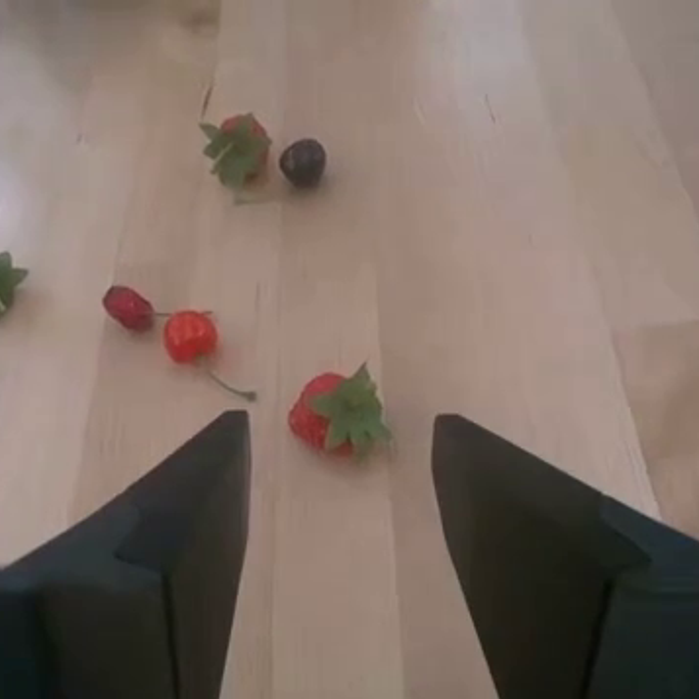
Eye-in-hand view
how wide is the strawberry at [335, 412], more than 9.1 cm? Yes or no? No.
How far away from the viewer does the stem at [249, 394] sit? 28.6 cm or so.
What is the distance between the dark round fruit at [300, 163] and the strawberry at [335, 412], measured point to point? Approximately 14.6 cm.
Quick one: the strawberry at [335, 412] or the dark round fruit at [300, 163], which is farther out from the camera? The dark round fruit, by depth.
